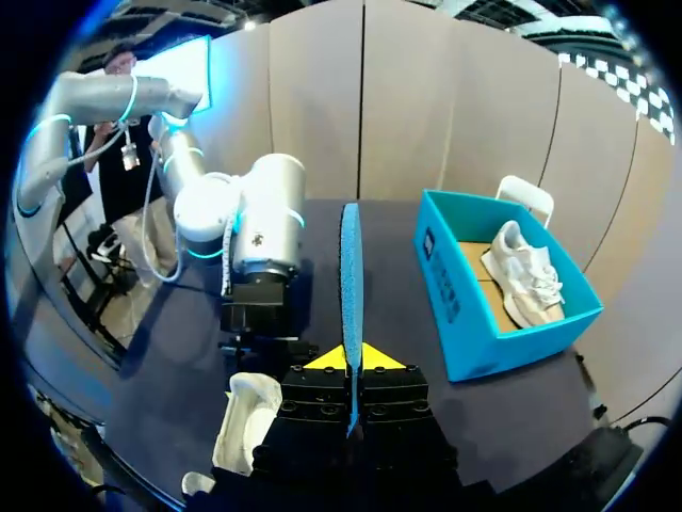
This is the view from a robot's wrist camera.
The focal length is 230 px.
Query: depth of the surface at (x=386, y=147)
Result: Close to 133.5 centimeters.
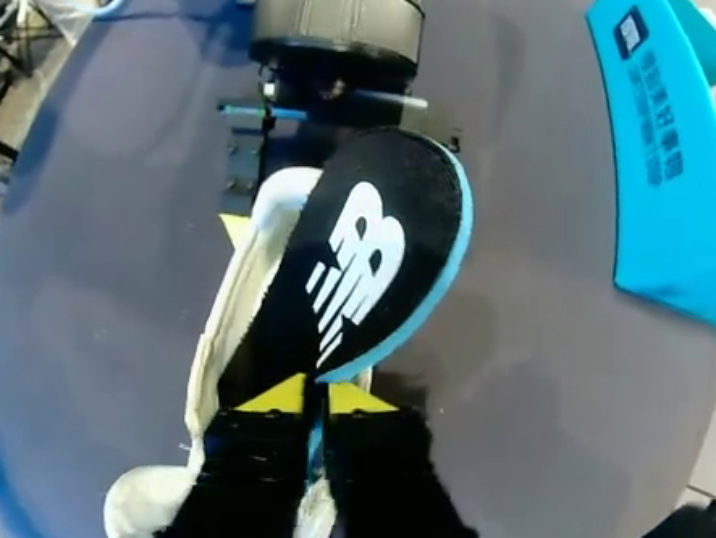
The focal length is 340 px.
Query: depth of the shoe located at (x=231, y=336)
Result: Close to 15.1 centimeters.
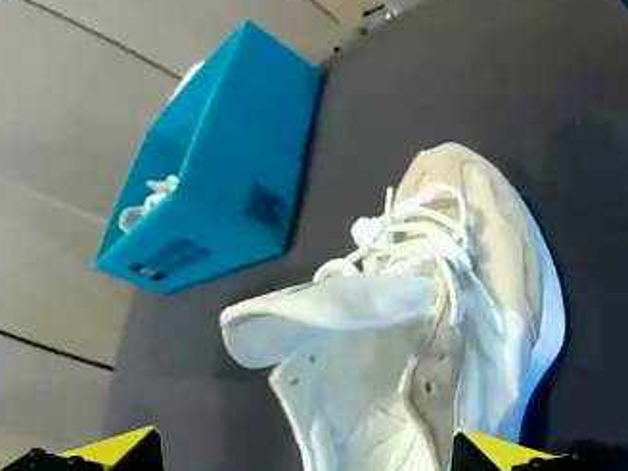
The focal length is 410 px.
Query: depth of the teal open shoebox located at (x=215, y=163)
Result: Close to 40.1 centimeters.
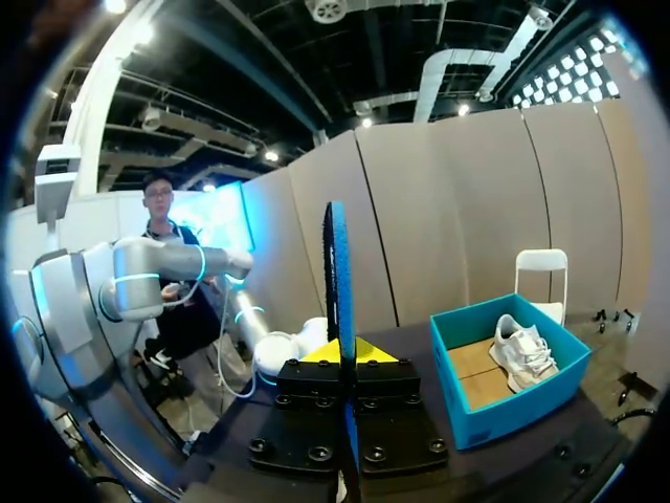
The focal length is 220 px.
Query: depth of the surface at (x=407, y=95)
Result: Close to 346.3 centimeters.
